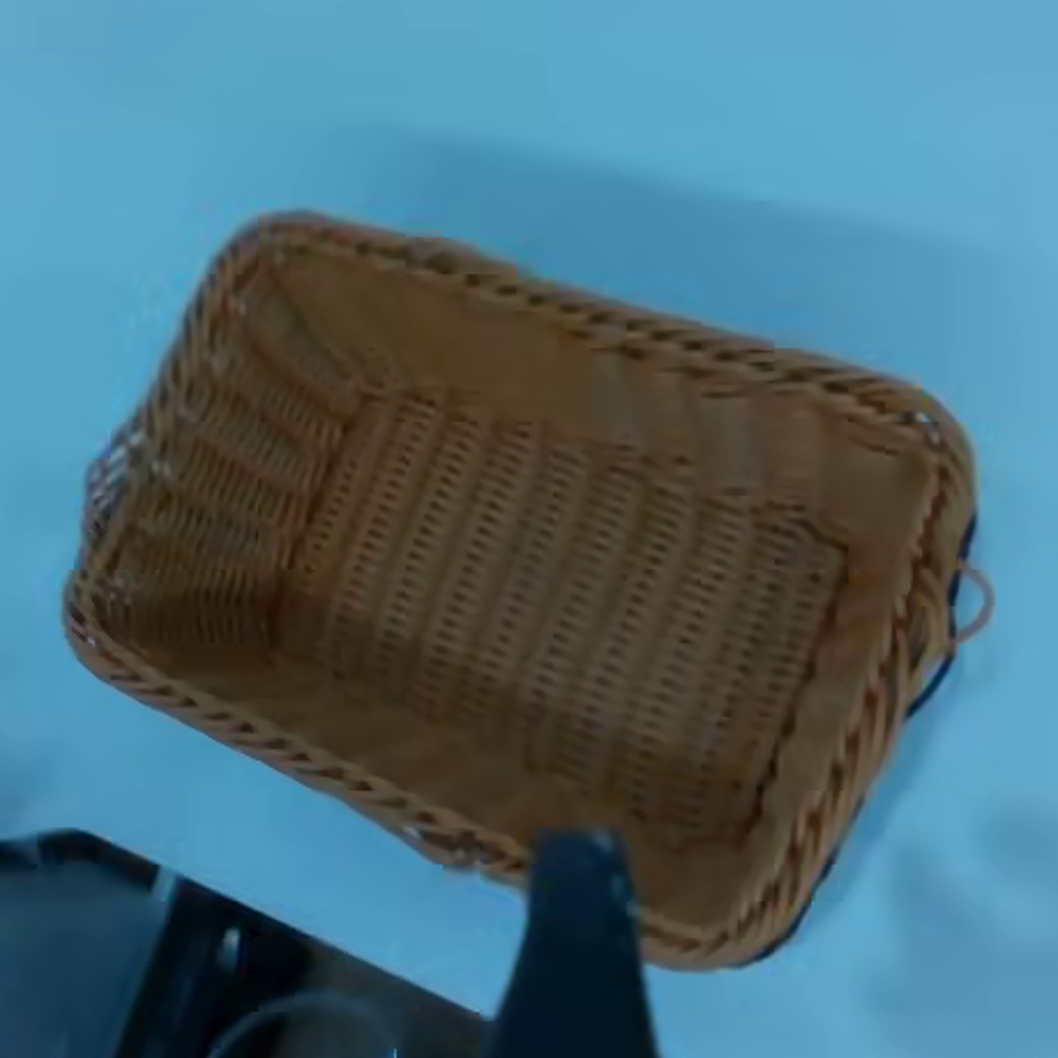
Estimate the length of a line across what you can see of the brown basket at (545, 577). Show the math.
Real size ≈ 31.2 cm
Edges: (156, 383), (900, 727)
Apparent size = √((900 - 156)² + (727 - 383)²) = 820 px
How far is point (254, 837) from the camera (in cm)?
65.3
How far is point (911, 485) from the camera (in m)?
0.476
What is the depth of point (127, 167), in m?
0.734
